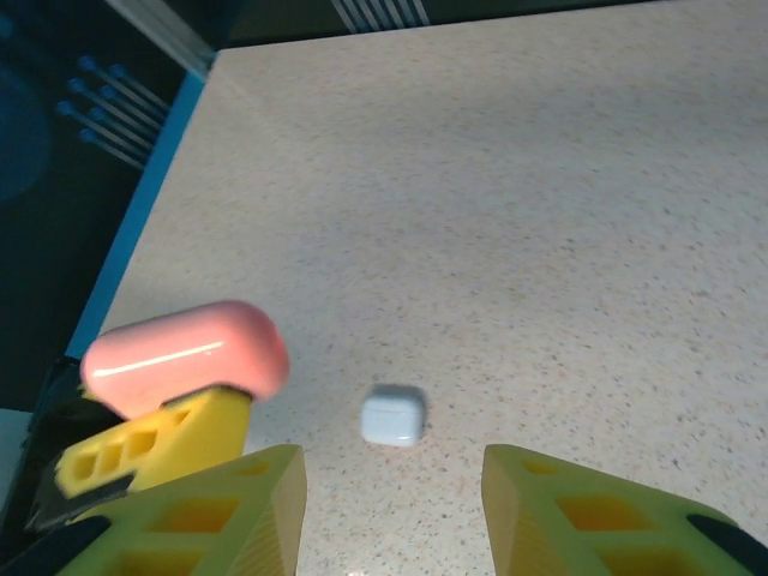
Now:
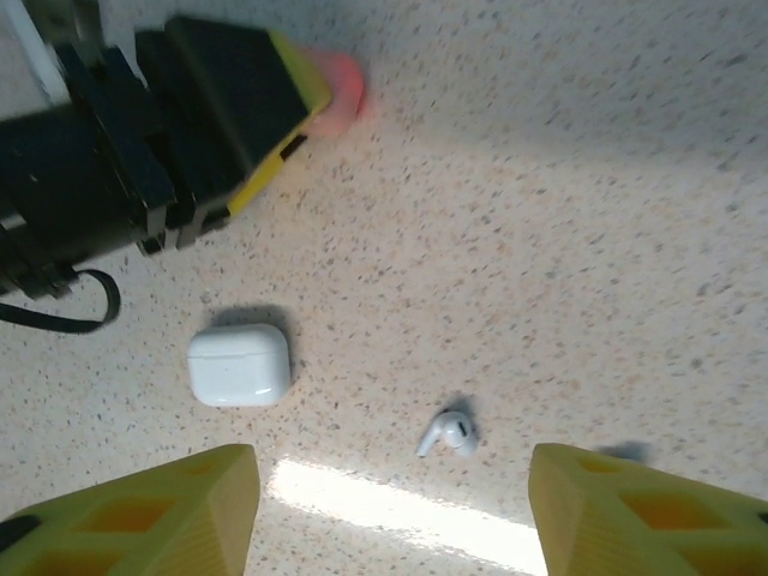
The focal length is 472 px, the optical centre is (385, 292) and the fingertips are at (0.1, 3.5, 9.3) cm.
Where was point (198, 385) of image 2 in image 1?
[364, 427]
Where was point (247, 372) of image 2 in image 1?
[395, 423]
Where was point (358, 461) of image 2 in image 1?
[454, 495]
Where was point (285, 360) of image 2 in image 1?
[420, 420]
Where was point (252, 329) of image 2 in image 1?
[403, 397]
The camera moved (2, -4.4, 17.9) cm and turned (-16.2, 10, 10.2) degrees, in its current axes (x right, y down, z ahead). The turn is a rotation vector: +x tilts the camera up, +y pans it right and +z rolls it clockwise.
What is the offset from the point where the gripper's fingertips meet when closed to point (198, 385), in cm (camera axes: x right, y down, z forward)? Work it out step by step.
In image 1: (364, 427)
Lens distortion: small
Without the rotation = (364, 427) rotated by (16.2, -10, -10.2) degrees = (295, 300)
Shift in x = 295 - 198 = 97 px
Pixels from centre = 295 - 385 = -90 px
Depth = (focal length * move right - pixels from centre * move ahead) / shift = (472 * 2 - (-90) * 17.9) / 97 = (944 - (-1611)) / 97 = 2555 / 97 = 26.3 cm
Right of the camera = (x - centre x) * depth / focal length = (198 - 385) * 26.3 / 472 = -10.4 cm
Down from the camera = (y - centre y) * depth / focal length = (385 - 292) * 26.3 / 472 = 5.2 cm
Offset = (right, down, depth) - fingertips = (-10.4, 5.2, 26.3) - (0.1, 3.5, 9.3) = (-10.5, 1.7, 17.0) cm
Between the fingers? no
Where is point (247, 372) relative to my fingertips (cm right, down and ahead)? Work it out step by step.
In image 1: (395, 423)
Lens distortion: small
Without the rotation = (395, 423) rotated by (16.2, -10, -10.2) degrees = (324, 291)
Shift in y = 291 - 372 = -81 px
Pixels from centre = 291 - 292 = -1 px
Depth = (focal length * move down - pixels from centre * move ahead) / shift = (472 * (-4.4) - (-1) * 17.9) / (-81) = (-2076.8 - (-17.9)) / (-81) = -2058.9 / (-81) = 25.4 cm
Right of the camera = (x - centre x) * depth / focal length = (247 - 385) * 25.4 / 472 = -7.4 cm
Down from the camera = (y - centre y) * depth / focal length = (372 - 292) * 25.4 / 472 = 4.3 cm
Offset = (right, down, depth) - fingertips = (-7.4, 4.3, 25.4) - (0.1, 3.5, 9.3) = (-7.5, 0.8, 16.1) cm
Between the fingers? no
